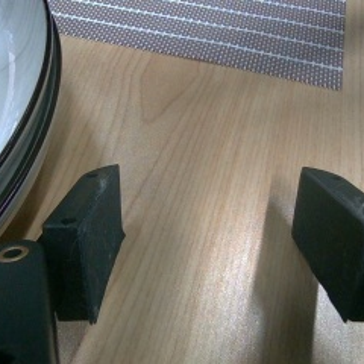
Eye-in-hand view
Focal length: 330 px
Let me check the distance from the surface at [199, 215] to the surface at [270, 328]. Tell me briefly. Around 1.6 inches, point to point.
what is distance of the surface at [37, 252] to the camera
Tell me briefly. Maybe 2.5 inches.
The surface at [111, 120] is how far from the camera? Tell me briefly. 5.1 inches.
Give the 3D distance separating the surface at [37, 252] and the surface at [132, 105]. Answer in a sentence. I'd say 3.3 inches.
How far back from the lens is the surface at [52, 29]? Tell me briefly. 3.8 inches.
